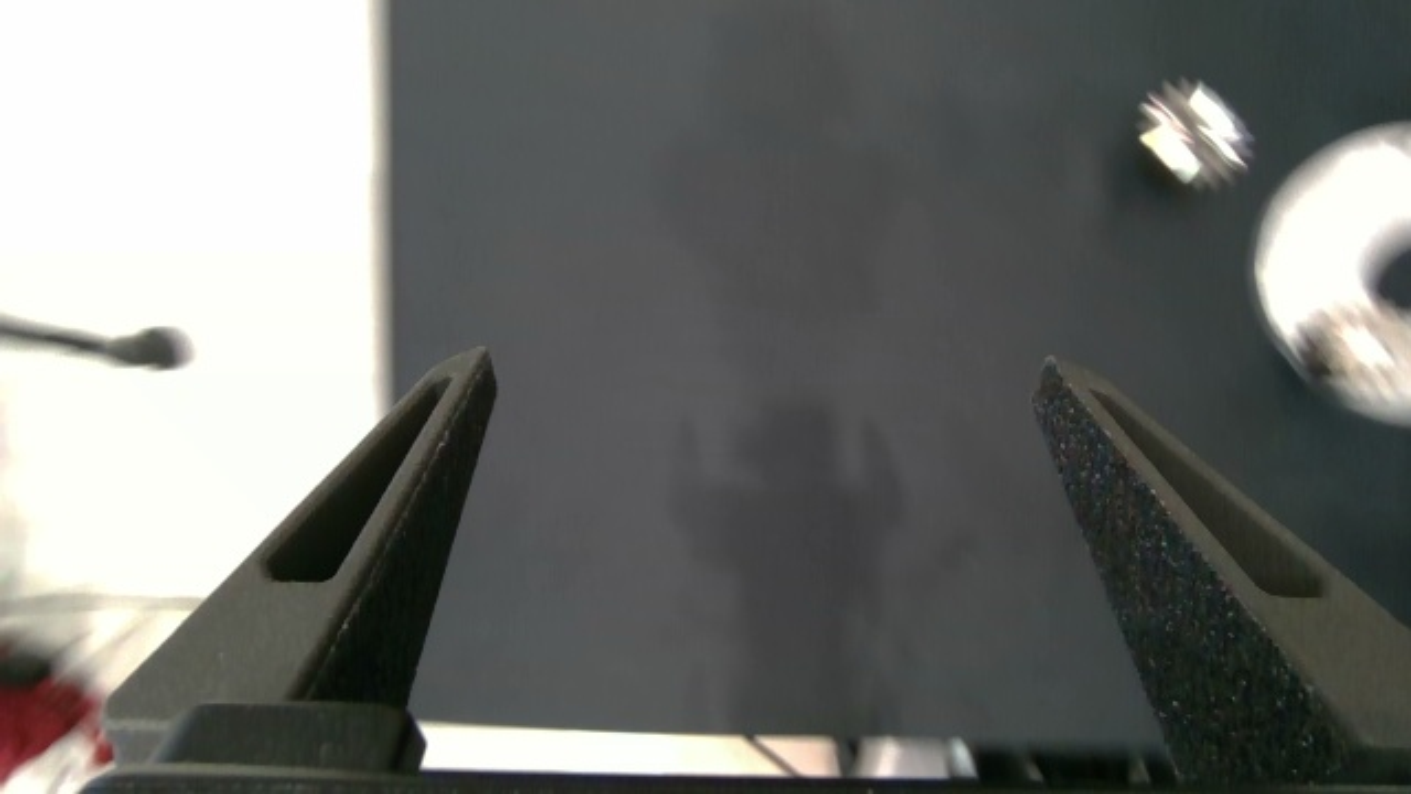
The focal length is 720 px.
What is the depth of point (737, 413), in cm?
42.2
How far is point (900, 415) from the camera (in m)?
0.410
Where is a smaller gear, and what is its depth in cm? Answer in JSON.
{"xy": [1193, 133], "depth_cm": 36.4}
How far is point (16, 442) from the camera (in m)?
1.244
